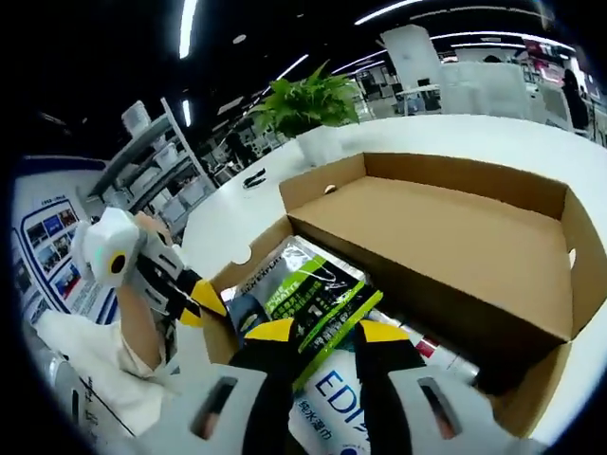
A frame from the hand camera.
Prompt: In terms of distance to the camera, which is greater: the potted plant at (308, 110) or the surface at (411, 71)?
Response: the surface at (411, 71)

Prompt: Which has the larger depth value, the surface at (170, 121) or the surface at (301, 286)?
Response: the surface at (170, 121)

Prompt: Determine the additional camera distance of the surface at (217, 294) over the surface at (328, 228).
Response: 2.8cm

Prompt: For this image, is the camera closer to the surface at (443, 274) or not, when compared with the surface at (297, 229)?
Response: yes

